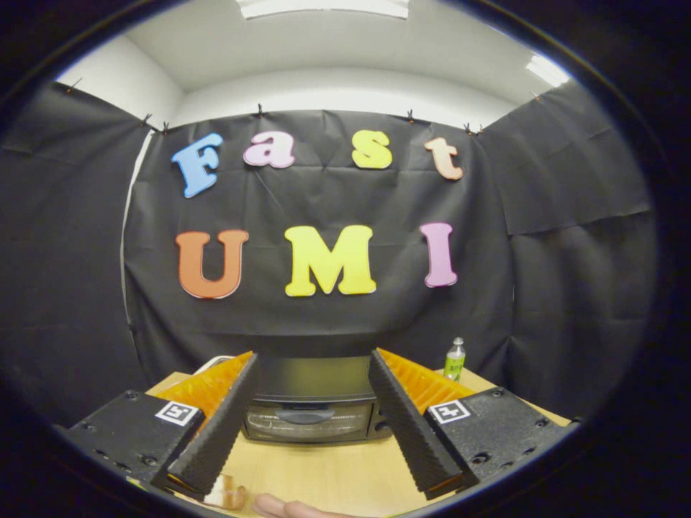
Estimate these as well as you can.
Find the depth of the small green bottle seen at (455, 359). (Unit: cm) Reply in plain English.
Roughly 60.1 cm.
10 cm: is the dark toaster oven seen at (310, 403) farther than that from the camera?
Yep.
What is the depth value of the spot at (140, 149)? (Unit: cm) Reply in plain English.
Approximately 80.3 cm.
depth check: the spot at (264, 278) vs the spot at (409, 236), which is farther
Reply in plain English.
The spot at (409, 236) is more distant.
What depth does the camera see the spot at (332, 261) at? (Unit: cm) Reply in plain English.
94.9 cm.
Need depth of the spot at (370, 231) from the camera. (Unit: cm) Reply in plain English.
101.0 cm, roughly.
how far the dark toaster oven seen at (310, 403) from the small green bottle seen at (455, 359)
(Unit: cm) Reply in plain English.
Best guess: 47.2 cm.
What depth would a depth sensor at the camera report for the spot at (501, 293)? (Unit: cm) Reply in plain English.
That's 101.3 cm.
